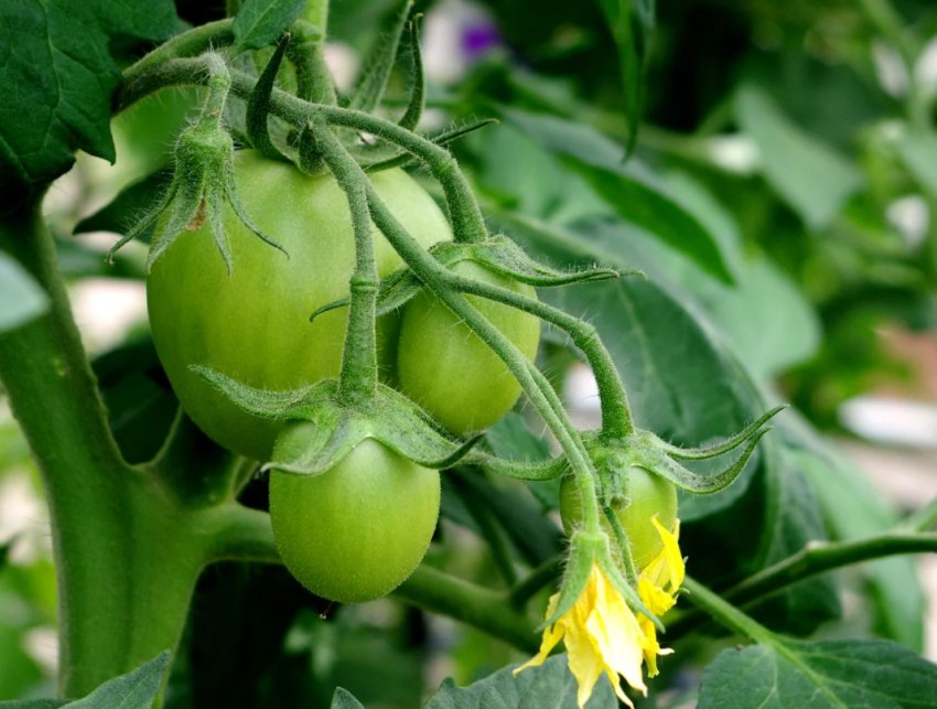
[request] Quick check: width of the large green tomato at (270, 291)? In m, please. Return JSON.
[reply] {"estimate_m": 0.049}
[request] please estimate depth for the curved stem at (336, 116)
In m, please. Return JSON.
[reply] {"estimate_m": 0.277}
[request] What size is the tomato calyx at (343, 425) along its longest edge? In m, please. Return JSON.
[reply] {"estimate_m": 0.043}
[request] wondering how long the tomato stem at (361, 277) is
In m, please. Return JSON.
[reply] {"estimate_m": 0.042}
[request] Between the curved stem at (336, 116) and the tomato stem at (361, 277), what's the distance? In m, please. Return JSON.
[reply] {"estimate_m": 0.026}
[request] Jaw opening for the curved stem at (336, 116)? In m, please. Return JSON.
[reply] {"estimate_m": 0.005}
[request] Between the tomato calyx at (343, 425) and the large green tomato at (270, 291), how far is it? In m, please. Return JSON.
[reply] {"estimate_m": 0.030}
